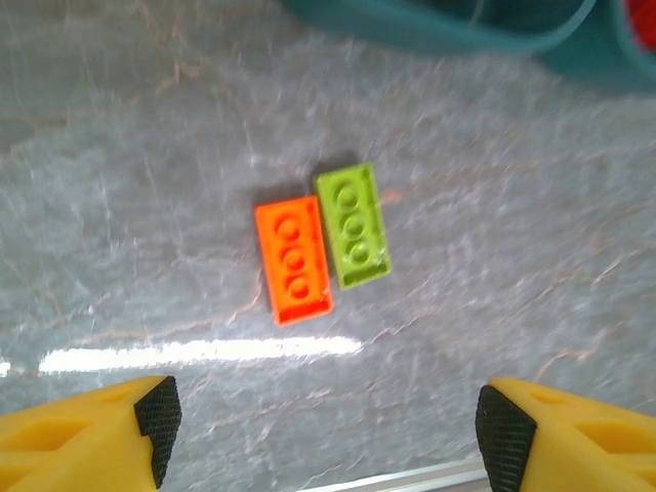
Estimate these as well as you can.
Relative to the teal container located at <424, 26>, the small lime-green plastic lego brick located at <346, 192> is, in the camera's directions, 0.027 m left, 0.057 m down and 0.063 m forward.
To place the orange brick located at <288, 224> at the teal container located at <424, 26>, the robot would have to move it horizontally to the right in the image.
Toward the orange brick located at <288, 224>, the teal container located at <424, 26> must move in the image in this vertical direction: down.
